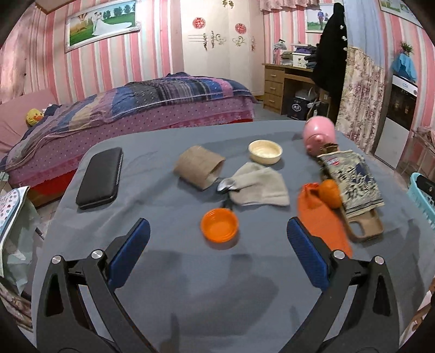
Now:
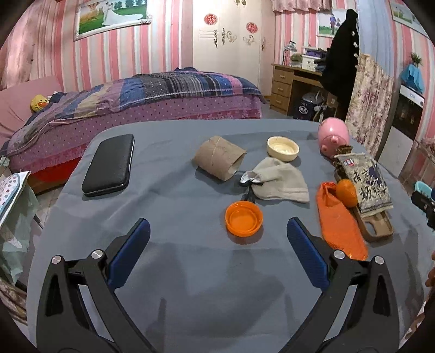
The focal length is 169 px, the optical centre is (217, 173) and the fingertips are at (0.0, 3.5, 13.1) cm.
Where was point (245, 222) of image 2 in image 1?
[221, 229]
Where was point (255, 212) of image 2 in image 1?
[231, 219]
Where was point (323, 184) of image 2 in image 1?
[305, 186]
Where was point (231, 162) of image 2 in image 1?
[209, 170]
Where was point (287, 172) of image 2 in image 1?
[267, 176]
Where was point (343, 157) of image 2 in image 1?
[327, 156]
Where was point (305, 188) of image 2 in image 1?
[285, 192]
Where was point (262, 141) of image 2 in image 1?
[245, 146]
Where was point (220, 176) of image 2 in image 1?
[200, 184]
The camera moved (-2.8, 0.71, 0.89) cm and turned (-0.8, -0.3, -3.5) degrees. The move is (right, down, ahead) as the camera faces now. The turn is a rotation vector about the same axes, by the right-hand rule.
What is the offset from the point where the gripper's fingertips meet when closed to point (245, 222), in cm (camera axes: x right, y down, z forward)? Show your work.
Same point in image 1: (221, 229)
Lens distortion: too large to triangulate
Depth ≈ 17.4 cm
Right of the camera ≈ 3.0 cm
Down from the camera ≈ 5.4 cm
From the fingertips = (right, down, depth) - fingertips = (3.0, 5.4, 17.4) - (0.0, 3.5, 13.1) = (3.0, 1.9, 4.3) cm
Between the fingers? no
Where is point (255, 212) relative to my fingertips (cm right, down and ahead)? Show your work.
Same point in image 1: (231, 219)
Lens distortion: small
Corrected for the turn = (231, 219) rotated by (0.8, 0.3, 3.5) degrees = (229, 217)
Disparity in x = 229 - 255 = -26 px
Pixels from centre = 229 - 217 = 12 px
Depth = (focal length × move right - pixels from centre × move ahead) / disparity = (169 × (-2.8) - 12 × 0.89) / (-26) = (-473.2 - 10.68) / (-26) = -483.88 / (-26) = 18.6 cm
Right of the camera ≈ 4.4 cm
Down from the camera ≈ 4.6 cm
From the fingertips = (right, down, depth) - fingertips = (4.4, 4.6, 18.6) - (0.0, 3.5, 13.1) = (4.4, 1.1, 5.5) cm
Between the fingers? no
